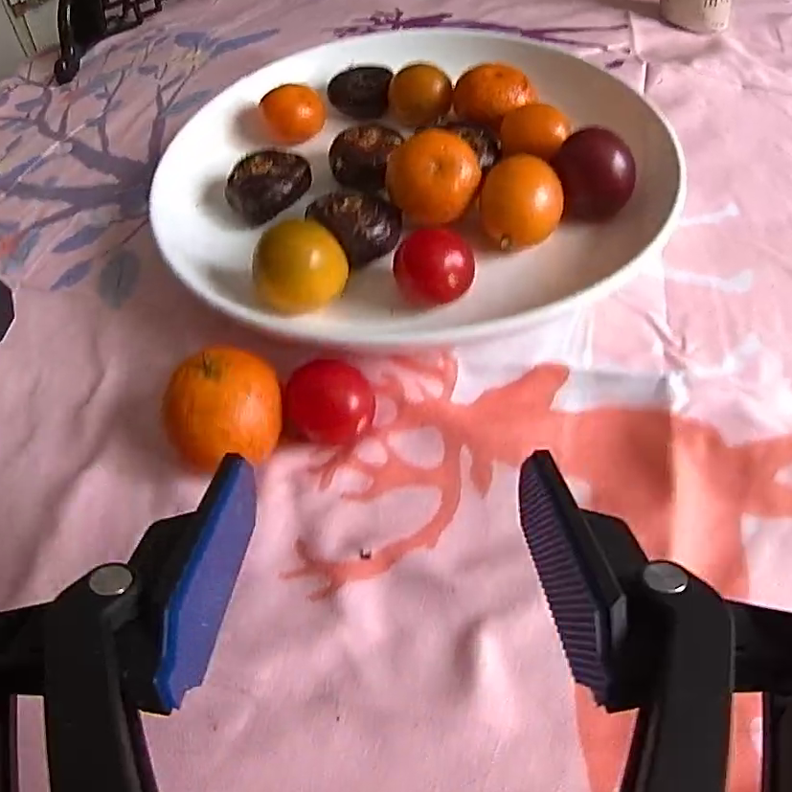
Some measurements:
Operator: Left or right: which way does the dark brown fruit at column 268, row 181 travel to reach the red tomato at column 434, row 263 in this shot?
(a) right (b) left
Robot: (a)
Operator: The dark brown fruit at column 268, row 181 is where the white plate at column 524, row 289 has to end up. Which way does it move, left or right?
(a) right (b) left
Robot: (b)
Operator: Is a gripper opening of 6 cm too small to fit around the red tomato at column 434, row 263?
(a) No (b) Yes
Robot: (a)
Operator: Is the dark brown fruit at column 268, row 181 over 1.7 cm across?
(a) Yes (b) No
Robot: (a)
